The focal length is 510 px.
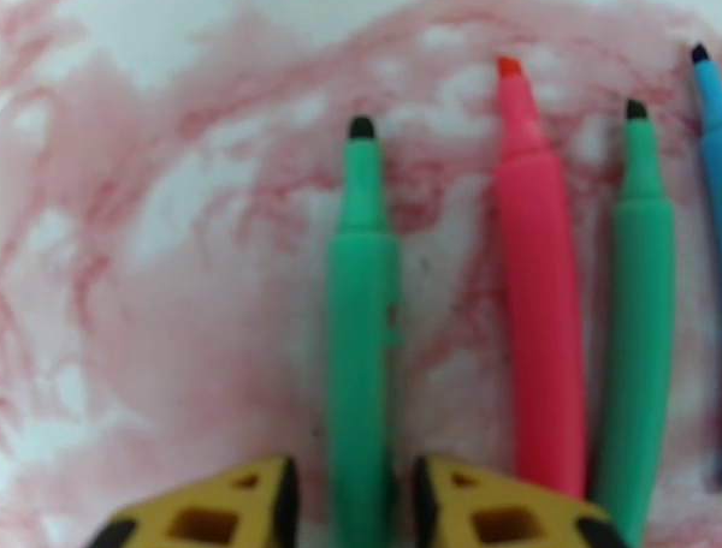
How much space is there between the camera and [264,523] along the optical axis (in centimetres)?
6.9

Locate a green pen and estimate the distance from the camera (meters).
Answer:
[362, 345], 0.095 meters

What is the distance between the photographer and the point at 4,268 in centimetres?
11.5

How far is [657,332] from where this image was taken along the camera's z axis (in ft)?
0.30

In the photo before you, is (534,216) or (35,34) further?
(35,34)

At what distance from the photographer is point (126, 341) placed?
0.363ft

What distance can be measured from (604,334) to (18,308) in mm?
150

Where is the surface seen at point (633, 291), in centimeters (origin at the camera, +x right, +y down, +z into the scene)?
(5.7, 0.5, 9.4)

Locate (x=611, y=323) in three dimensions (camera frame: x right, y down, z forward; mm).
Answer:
(54, 12, 99)

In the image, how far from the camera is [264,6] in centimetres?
11.5

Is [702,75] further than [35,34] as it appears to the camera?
No

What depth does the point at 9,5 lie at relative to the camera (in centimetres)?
12.3

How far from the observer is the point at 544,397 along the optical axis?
0.09m

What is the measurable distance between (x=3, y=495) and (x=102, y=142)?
0.366ft

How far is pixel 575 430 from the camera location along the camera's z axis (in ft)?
0.30

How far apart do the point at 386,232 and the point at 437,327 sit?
0.93 inches
